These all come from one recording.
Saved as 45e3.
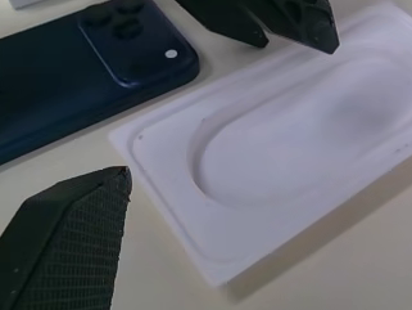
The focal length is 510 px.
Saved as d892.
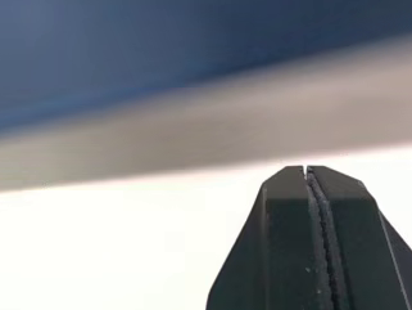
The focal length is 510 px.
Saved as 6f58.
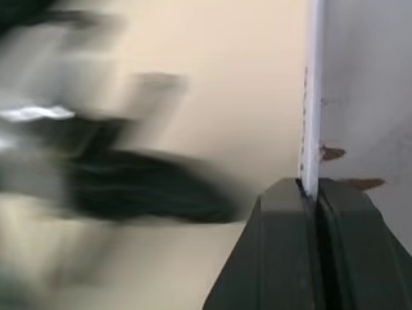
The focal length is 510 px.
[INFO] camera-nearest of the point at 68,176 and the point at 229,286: The point at 229,286.
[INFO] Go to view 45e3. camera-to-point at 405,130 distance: 0.214m.
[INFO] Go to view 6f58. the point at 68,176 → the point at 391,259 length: 0.222m.
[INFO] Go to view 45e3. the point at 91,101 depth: 0.235m.
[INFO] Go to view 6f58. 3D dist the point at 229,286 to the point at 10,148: 0.224m.
